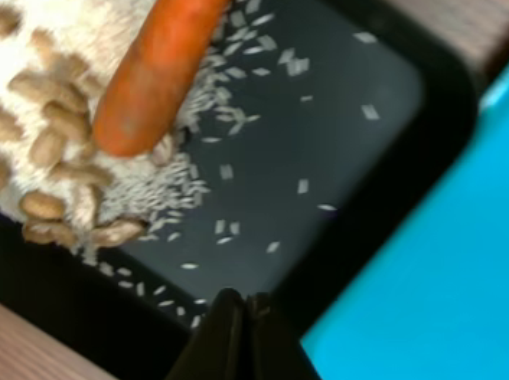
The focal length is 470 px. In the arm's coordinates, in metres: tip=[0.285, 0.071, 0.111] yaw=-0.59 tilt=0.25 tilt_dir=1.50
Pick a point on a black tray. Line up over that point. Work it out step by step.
Black tray: pixel (371, 164)
Going straight down, the gripper lands at: (277, 161)
Error right in the image: about 0.040 m
Error up in the image: about 0.001 m
Image right, in the arm's axes = (cos(yaw), sin(yaw)) = (cos(-0.59), sin(-0.59)) = (0.831, -0.556)
Image up, in the arm's axes = (-sin(yaw), cos(yaw)) = (0.556, 0.831)
Move = error right * image right + error up * image up = 0.040 * (0.831, -0.556) + 0.001 * (0.556, 0.831) = (0.034, -0.021) m
Goal = tip + move = (0.285, 0.071) + (0.034, -0.021) = (0.319, 0.050) m
Length of the move = sqrt(0.034^2 + (-0.021)^2) = 0.040 m
Lined up before moving (within 0.02 m)? 0.040 >= 0.02, so no
